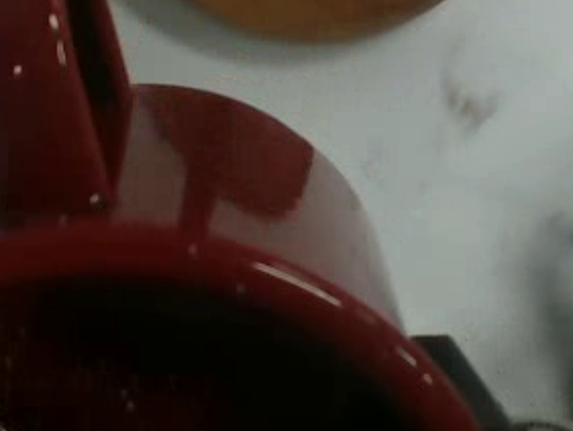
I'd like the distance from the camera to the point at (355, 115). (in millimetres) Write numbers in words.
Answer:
four hundred seven millimetres
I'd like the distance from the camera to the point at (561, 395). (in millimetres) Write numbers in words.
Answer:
three hundred ninety-five millimetres
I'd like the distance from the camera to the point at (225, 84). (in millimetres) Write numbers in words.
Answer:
four hundred seven millimetres
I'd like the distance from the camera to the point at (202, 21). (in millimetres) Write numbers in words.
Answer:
four hundred nine millimetres
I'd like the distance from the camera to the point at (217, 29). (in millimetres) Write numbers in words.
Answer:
four hundred nine millimetres
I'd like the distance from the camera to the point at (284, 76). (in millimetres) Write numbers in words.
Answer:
four hundred eight millimetres
